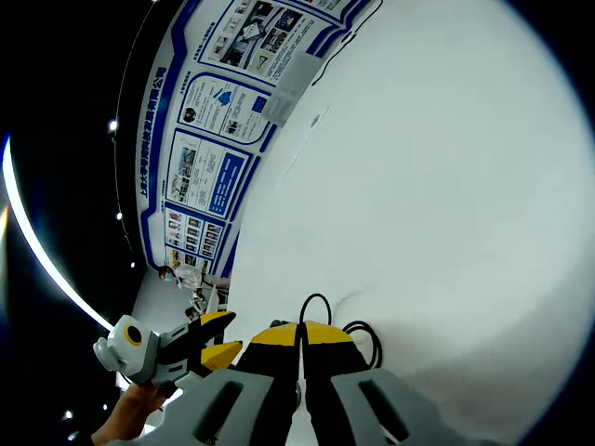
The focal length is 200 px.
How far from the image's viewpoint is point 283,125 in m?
0.956

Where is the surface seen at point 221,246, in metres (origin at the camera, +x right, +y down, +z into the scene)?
(-1.404, 0.293, 3.272)

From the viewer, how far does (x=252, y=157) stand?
220.7 cm

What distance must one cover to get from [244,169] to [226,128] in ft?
1.928

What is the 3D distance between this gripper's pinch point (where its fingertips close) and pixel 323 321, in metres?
0.048

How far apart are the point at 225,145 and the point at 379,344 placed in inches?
94.78

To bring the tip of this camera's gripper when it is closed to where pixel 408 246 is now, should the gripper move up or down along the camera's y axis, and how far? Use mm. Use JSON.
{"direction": "up", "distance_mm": 51}

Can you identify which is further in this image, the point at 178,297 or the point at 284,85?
the point at 178,297

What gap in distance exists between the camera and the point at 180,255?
3326 millimetres

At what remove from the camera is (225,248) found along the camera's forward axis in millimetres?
3311

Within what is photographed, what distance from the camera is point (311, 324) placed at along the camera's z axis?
0.100 metres

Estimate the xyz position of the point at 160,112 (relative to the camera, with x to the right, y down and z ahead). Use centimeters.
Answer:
(-165.7, -138.0, 155.7)

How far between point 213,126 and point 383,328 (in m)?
2.379

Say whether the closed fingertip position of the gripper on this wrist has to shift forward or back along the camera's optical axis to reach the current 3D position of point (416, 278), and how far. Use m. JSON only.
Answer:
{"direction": "back", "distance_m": 0.026}

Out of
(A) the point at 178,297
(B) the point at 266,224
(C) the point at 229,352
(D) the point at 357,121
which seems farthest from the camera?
(A) the point at 178,297

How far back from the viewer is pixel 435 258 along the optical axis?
0.092 meters

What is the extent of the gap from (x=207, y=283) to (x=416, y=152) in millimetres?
2497

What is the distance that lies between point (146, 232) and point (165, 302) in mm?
1561

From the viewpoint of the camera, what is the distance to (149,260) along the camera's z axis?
11.157ft

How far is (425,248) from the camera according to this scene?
10.1cm

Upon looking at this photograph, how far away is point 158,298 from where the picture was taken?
127.42 inches

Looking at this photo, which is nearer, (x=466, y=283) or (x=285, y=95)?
(x=466, y=283)

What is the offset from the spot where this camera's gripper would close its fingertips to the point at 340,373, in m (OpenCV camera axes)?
(0.010, -0.009, -0.068)

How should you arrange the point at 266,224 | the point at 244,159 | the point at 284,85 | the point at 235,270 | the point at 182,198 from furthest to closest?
1. the point at 182,198
2. the point at 244,159
3. the point at 284,85
4. the point at 235,270
5. the point at 266,224

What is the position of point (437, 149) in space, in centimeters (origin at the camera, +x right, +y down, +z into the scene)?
(9.6, -5.7, 10.6)

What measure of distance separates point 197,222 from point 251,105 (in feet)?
6.446

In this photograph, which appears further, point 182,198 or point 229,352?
point 182,198
